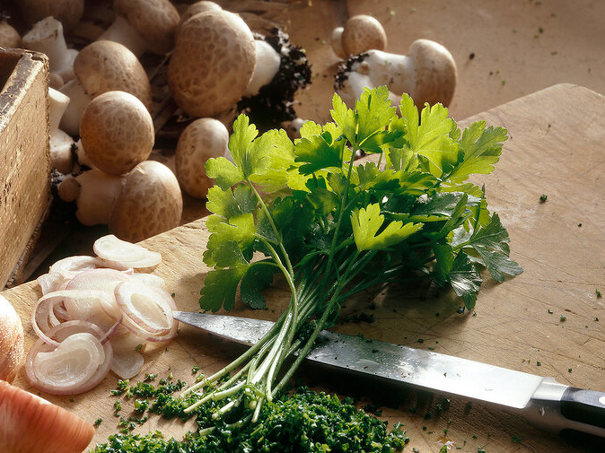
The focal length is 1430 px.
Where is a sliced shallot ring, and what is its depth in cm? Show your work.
Location: (69, 364)
Edge pixels: (27, 373), (111, 354)
Apparent size = √((111 − 27)² + (373 − 354)²) = 86 px
Actual size ≈ 3.4 cm
Depth = focal length × actual size / apparent size = 1430 × 3.4 / 86 = 56.5 cm
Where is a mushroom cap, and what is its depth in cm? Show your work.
Location: (210, 63)
Edge pixels: (194, 116), (228, 11)
Apparent size = √((228 − 194)² + (116 − 11)²) = 110 px
Actual size ≈ 5.6 cm
Depth = focal length × actual size / apparent size = 1430 × 5.6 / 110 = 72.8 cm
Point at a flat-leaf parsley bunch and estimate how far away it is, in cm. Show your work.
Location: (342, 225)
Edge pixels: (185, 391), (499, 127)
Apparent size = √((499 − 185)² + (391 − 127)²) = 410 px
Actual size ≈ 16.8 cm
Depth = focal length × actual size / apparent size = 1430 × 16.8 / 410 = 58.6 cm
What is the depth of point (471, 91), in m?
0.857
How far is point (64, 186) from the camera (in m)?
0.691
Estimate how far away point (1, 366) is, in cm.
54.3
